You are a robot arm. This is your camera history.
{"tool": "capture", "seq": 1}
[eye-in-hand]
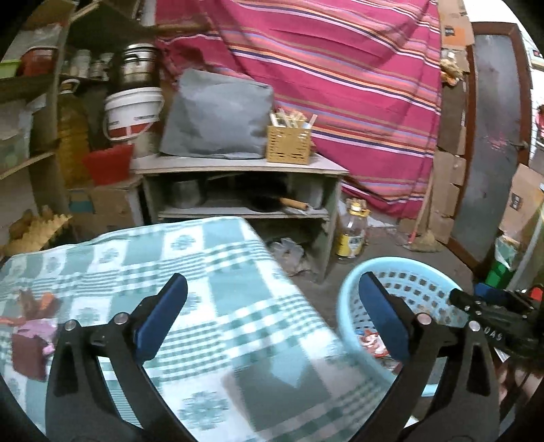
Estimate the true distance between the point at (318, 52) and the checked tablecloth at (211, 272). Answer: approximately 112.4 cm
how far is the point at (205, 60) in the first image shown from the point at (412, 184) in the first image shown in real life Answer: approximately 149.9 cm
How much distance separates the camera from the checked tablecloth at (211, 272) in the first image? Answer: approximately 31.0 cm
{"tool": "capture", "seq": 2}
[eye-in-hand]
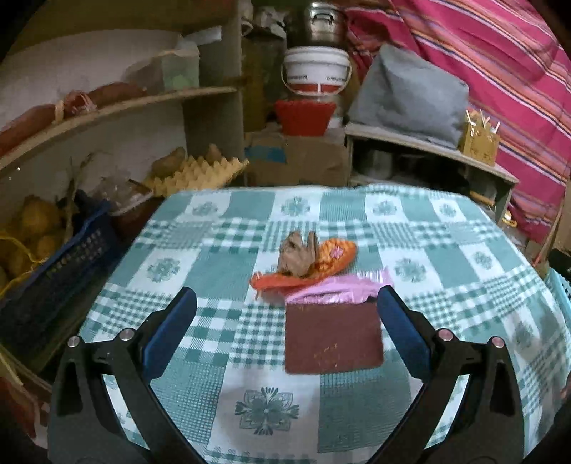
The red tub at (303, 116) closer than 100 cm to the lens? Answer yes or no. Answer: yes
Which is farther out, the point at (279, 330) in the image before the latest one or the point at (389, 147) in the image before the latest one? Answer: the point at (389, 147) in the image before the latest one
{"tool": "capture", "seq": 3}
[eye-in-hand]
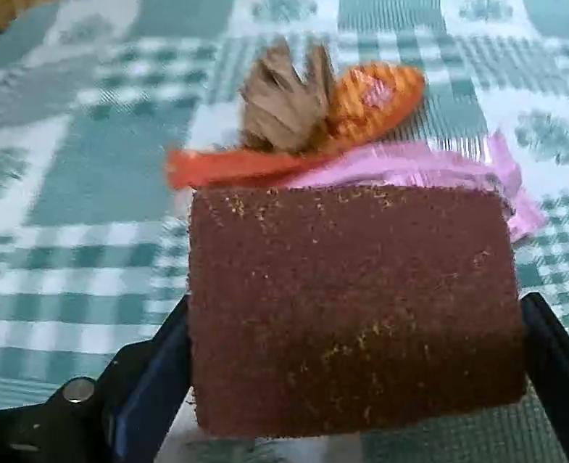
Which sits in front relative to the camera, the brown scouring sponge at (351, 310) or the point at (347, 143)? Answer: the brown scouring sponge at (351, 310)
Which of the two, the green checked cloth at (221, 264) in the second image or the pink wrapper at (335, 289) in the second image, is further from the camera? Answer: the green checked cloth
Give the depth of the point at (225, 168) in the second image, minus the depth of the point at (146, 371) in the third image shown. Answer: 59.7 cm
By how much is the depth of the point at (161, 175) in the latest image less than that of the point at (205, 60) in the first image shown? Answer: 56.0 cm
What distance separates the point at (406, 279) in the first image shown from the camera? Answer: approximately 31.9 cm
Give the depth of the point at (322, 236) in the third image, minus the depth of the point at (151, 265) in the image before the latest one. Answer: -15.1 cm
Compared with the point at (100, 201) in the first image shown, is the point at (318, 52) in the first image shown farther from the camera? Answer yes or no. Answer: yes
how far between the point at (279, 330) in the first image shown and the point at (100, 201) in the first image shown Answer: approximately 72.4 cm
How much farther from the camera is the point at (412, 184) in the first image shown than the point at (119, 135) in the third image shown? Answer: 100.5 cm
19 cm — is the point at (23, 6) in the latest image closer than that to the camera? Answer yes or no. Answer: no
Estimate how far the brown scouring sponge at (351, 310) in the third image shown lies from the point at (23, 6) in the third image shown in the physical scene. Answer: approximately 59.7 cm
